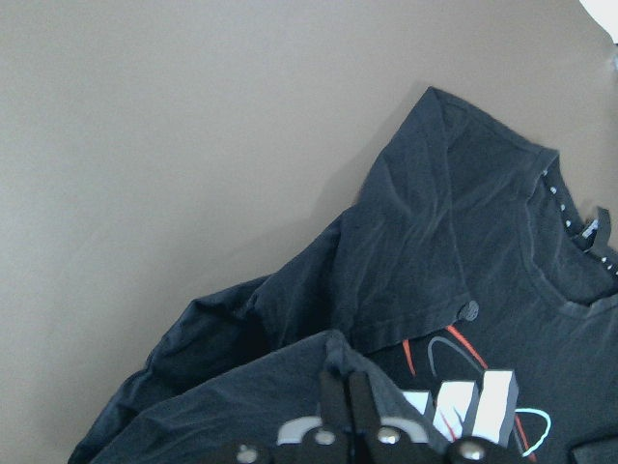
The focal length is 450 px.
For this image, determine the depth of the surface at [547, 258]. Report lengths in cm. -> The range from the camera to the surface at [547, 258] is 40.8 centimeters.
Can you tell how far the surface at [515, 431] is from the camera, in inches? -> The surface at [515, 431] appears at a camera distance of 14.4 inches.
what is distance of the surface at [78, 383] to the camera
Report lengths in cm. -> Looking through the camera, the surface at [78, 383] is about 28.3 centimeters away.
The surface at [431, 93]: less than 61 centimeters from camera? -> Yes.
